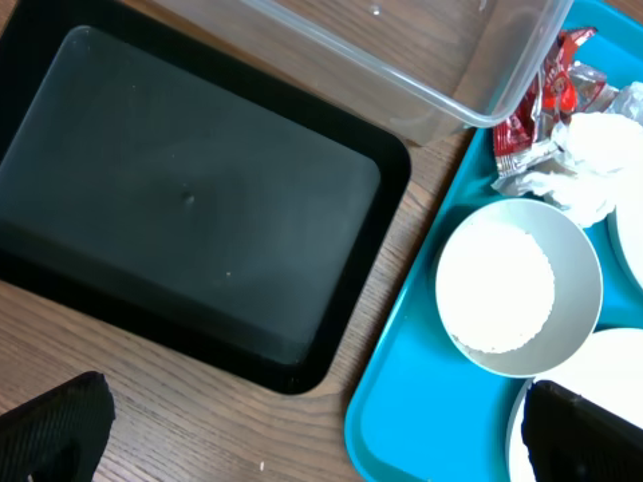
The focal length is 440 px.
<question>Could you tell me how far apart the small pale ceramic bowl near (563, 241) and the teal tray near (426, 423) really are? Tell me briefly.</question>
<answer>I'd say 16.8 centimeters.</answer>
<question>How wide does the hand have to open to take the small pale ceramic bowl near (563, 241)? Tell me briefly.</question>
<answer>11.6 centimeters wide.</answer>
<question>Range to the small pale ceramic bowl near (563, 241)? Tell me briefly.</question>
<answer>Looks like 31.3 centimeters.</answer>
